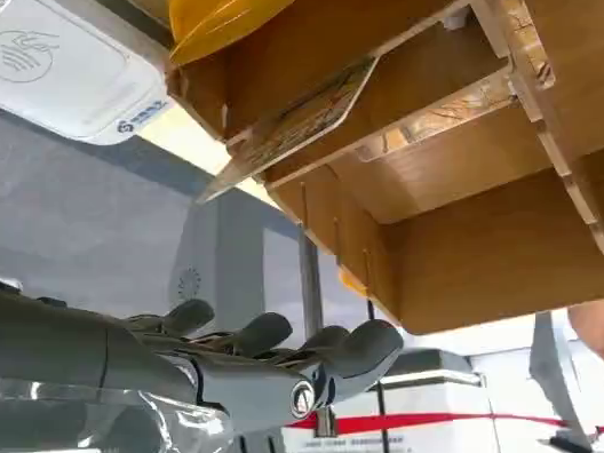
Query: Who's closer to the camera, pixel 64,238 or pixel 112,288?
Result: pixel 64,238
Query: Who's closer to the camera, pixel 217,236 or pixel 12,247?
Result: pixel 217,236
Query: Who's closer to the camera, pixel 599,134 or pixel 201,256?
Result: pixel 599,134
